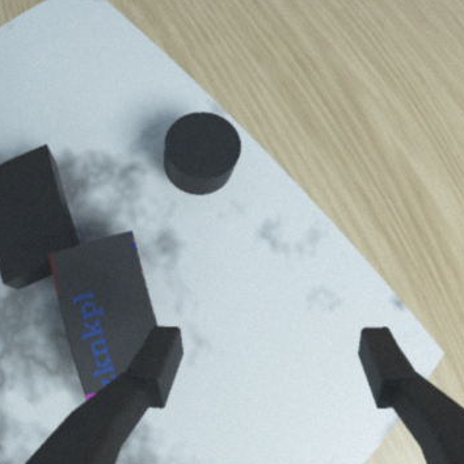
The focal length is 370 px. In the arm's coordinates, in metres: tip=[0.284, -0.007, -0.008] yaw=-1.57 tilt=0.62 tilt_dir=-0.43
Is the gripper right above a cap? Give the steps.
Cap: at (201, 152)
Where the gripper would land, going straight down: (232, 341)
Gap right in the picture ≈ -0.023 m
Gap up in the picture ≈ 0.094 m
Picture right, in the arm's axes = (cos(yaw), sin(yaw)) = (cos(-1.57), sin(-1.57)) = (0.001, -1.000)
Picture up, in the arm's axes = (-sin(yaw), cos(yaw)) = (1.000, 0.001)
Move = gap right × picture right + gap up × picture up = -0.023 × (0.001, -1.000) + 0.094 × (1.000, 0.001) = (0.094, 0.023) m
Target = tip + move = (0.284, -0.007) + (0.094, 0.023) = (0.378, 0.016) m
Length of the move = √(0.094² + 0.023²) = 0.097 m
Lined up (within 0.02 m)? 0.097 ≥ 0.02, so no
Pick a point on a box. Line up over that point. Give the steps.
Box: at (102, 306)
Where the gripper would land, going straight down: (232, 341)
Gap right in the picture ≈ -0.062 m
Gap up in the picture ≈ 0.012 m
Picture right, in the arm's axes = (cos(yaw), sin(yaw)) = (cos(-1.57), sin(-1.57)) = (0.001, -1.000)
Picture up, in the arm's axes = (-sin(yaw), cos(yaw)) = (1.000, 0.001)
Move = gap right × picture right + gap up × picture up = -0.062 × (0.001, -1.000) + 0.012 × (1.000, 0.001) = (0.012, 0.062) m
Target = tip + move = (0.284, -0.007) + (0.012, 0.062) = (0.296, 0.055) m
Length of the move = √(0.012² + 0.062²) = 0.063 m
Lined up before moving (within 0.02 m)? 0.063 ≥ 0.02, so no
